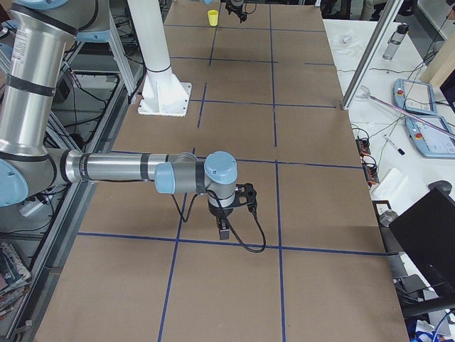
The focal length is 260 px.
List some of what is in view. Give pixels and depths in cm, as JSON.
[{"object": "yellow plastic cup", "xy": [213, 14], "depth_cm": 192.4}, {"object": "clear water bottle", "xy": [397, 37], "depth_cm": 180.8}, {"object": "black monitor", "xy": [425, 230], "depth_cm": 82.6}, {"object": "long metal grabber stick", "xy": [365, 92], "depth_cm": 168.9}, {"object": "aluminium frame post", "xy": [387, 23], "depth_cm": 104.6}, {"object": "stack of magazines", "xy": [15, 277], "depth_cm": 152.6}]
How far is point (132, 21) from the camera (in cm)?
110.6
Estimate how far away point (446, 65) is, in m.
1.586
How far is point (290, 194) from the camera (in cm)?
114.1
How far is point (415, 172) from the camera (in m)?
1.331
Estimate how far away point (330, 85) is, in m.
1.564
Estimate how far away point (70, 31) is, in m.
0.553
